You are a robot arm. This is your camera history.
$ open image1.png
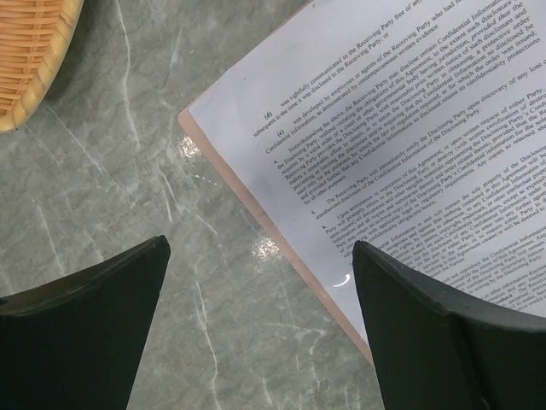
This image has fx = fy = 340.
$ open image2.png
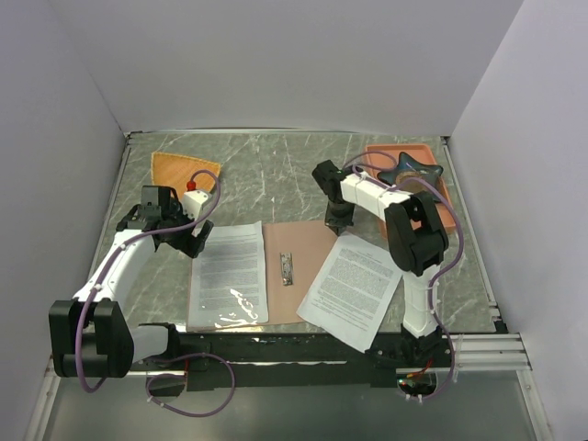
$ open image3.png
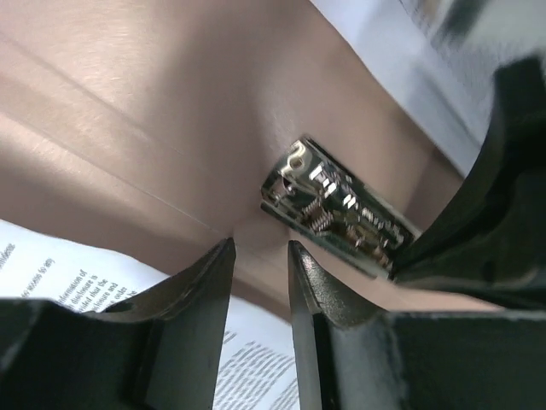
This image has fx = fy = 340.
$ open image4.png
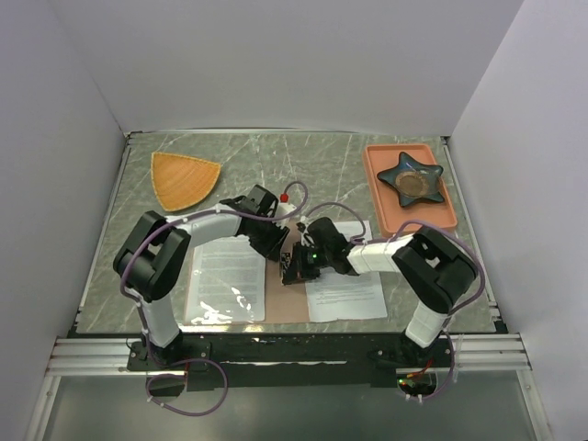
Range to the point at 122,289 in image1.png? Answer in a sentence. In camera coordinates, the point at 122,289 in image1.png has a depth of 10.6 centimeters.
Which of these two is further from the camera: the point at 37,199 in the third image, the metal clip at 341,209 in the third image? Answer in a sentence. Of the two, the point at 37,199 in the third image and the metal clip at 341,209 in the third image, the farther is the metal clip at 341,209 in the third image.
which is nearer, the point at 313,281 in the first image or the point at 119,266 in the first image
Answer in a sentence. Comparing how far the point at 313,281 in the first image and the point at 119,266 in the first image are from the camera, the nearer is the point at 119,266 in the first image.
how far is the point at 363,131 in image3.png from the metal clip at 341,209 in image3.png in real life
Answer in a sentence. The distance of the metal clip at 341,209 in image3.png from the point at 363,131 in image3.png is about 3.6 centimeters.
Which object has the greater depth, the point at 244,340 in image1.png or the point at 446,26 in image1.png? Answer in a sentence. Checking the point at 244,340 in image1.png against the point at 446,26 in image1.png, the farther from the camera turns out to be the point at 244,340 in image1.png.
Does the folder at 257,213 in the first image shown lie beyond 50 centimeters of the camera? No.
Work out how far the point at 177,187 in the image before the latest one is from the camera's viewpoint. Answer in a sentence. The point at 177,187 in the image before the latest one is at a depth of 13.4 centimeters.
